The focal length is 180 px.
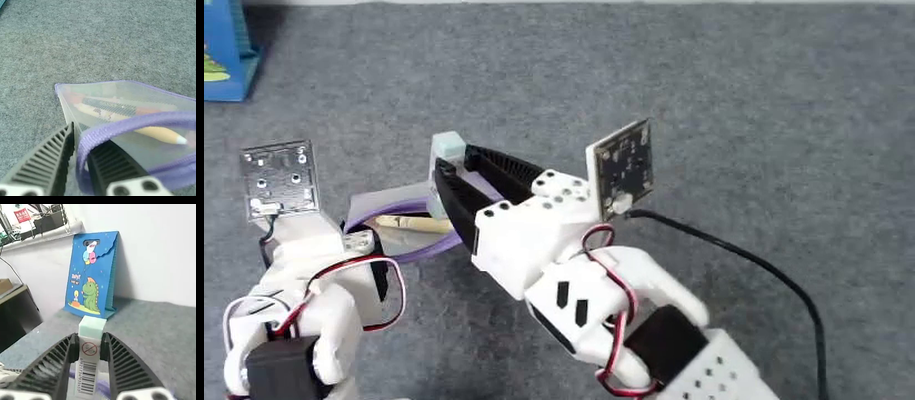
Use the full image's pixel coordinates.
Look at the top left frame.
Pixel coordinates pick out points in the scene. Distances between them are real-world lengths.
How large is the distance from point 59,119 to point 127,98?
0.346 feet

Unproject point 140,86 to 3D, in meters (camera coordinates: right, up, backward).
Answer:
(0.067, 0.018, -0.296)

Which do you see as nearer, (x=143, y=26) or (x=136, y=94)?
(x=136, y=94)

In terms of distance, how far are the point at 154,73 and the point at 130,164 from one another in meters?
0.255

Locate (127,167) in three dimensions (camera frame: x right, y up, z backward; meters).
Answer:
(0.014, -0.034, -0.091)

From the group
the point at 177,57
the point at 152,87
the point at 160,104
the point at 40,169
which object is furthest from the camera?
the point at 177,57

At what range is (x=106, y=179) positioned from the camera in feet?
0.277

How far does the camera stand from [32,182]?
7.9 centimetres

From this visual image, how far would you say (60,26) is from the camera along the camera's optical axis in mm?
347

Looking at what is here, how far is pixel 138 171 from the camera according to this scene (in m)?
0.088

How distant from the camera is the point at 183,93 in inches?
12.27

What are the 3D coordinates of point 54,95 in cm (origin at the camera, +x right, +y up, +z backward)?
(-6.9, 0.4, -29.1)

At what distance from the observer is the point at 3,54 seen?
0.314 metres

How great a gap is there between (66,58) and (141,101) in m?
0.149

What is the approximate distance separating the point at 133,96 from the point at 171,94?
7.3 cm

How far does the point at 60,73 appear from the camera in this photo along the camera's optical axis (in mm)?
309

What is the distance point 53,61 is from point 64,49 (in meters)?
0.032

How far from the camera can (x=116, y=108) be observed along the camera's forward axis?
0.814 feet

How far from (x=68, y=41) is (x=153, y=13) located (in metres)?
0.185

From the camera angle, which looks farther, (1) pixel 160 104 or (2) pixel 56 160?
(1) pixel 160 104

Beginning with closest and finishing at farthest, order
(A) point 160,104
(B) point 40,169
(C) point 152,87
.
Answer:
(B) point 40,169, (A) point 160,104, (C) point 152,87

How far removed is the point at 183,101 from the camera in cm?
28.8

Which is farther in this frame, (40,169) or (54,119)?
(54,119)
